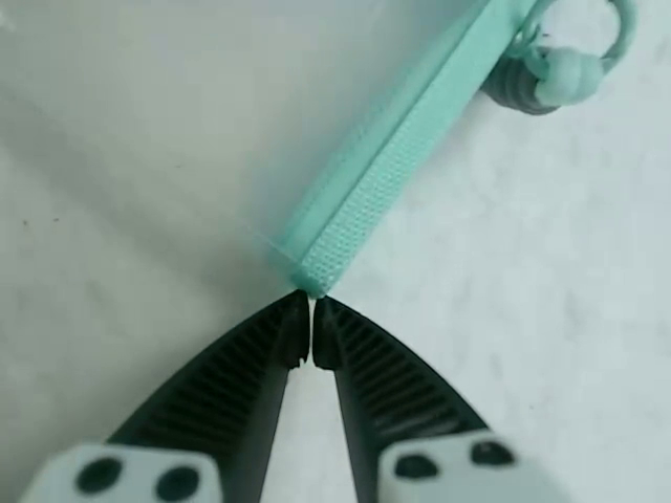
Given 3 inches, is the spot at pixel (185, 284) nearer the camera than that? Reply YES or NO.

NO.

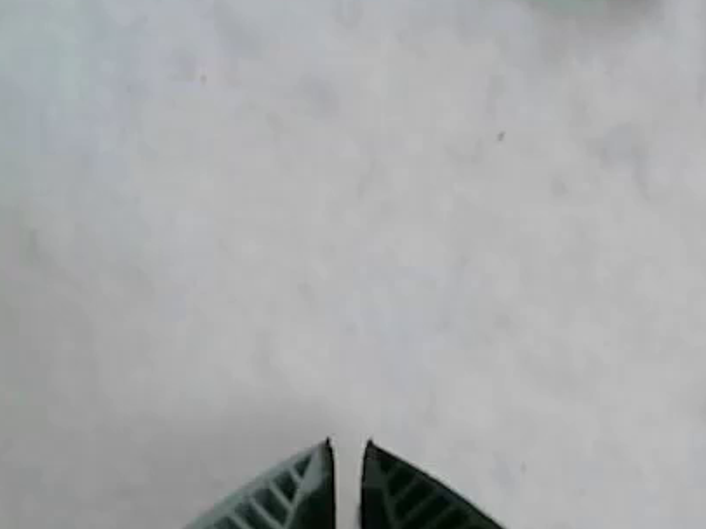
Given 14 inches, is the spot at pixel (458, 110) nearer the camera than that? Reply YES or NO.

YES.

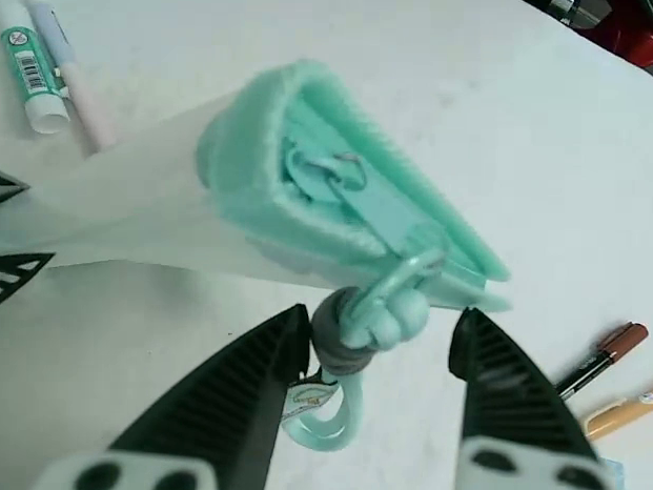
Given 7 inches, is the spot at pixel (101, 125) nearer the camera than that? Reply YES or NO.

NO.

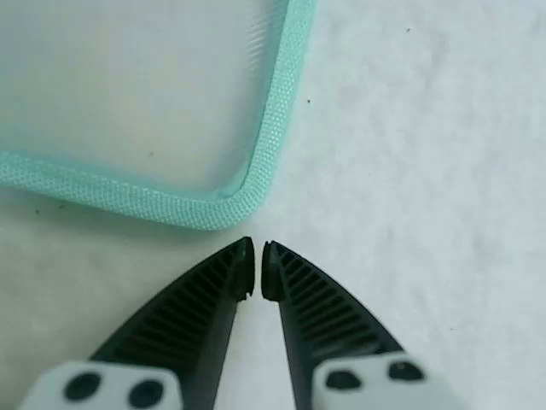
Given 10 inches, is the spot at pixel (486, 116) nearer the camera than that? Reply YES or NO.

YES.

